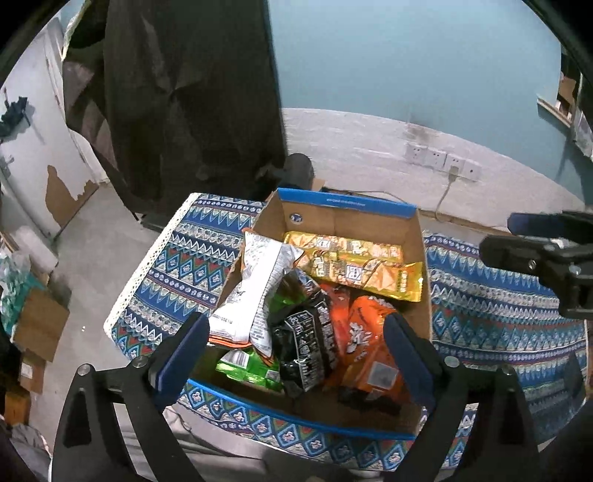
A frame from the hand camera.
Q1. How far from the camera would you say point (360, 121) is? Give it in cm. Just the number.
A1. 73.1

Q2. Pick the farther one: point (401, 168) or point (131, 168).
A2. point (401, 168)

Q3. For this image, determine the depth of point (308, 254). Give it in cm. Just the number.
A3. 32.9

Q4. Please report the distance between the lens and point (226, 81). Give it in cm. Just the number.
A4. 45.9

